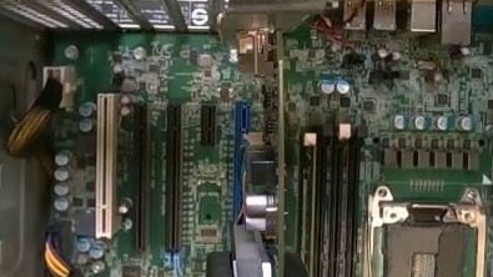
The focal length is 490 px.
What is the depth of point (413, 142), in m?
0.302
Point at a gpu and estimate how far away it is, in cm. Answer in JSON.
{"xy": [265, 222], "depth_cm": 14.5}
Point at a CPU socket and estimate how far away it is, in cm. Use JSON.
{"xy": [428, 256], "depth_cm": 30.4}
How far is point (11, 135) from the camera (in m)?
0.236
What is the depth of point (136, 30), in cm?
30.1
